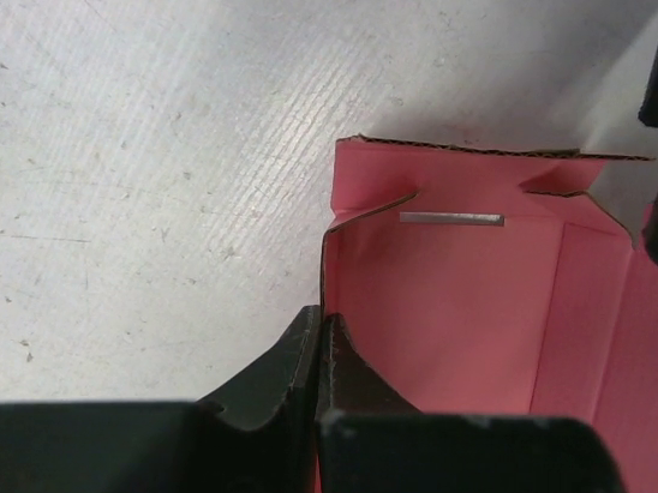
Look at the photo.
Prompt: At what distance from the camera does the spot at (88,484) appear? Tell me briefly.
Response: That's 0.030 meters.

Prompt: Which one is more distant from the lens: the spot at (239,382) or the spot at (319,314)? Tell me briefly.
Response: The spot at (319,314) is farther.

Prompt: What's the distance to the spot at (522,80) from the camera position? Tell me briefly.
Response: Its depth is about 0.147 meters.

